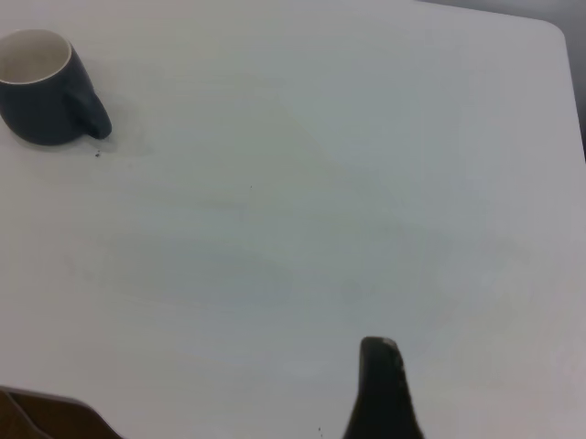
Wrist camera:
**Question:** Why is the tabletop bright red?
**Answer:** The tabletop isn't red; it is a pale white or light grey.

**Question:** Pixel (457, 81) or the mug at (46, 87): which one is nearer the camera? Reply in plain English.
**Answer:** The mug at (46, 87), I think.

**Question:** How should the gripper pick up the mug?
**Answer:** Gently, by the handle, keeping it upright.

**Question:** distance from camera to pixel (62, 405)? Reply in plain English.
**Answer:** The camera is 44.8 centimeters from pixel (62, 405).

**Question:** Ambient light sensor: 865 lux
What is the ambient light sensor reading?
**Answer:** 865 lux

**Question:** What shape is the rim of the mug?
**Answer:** The rim of the mug is round.

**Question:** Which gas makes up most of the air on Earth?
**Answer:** Nitrogen

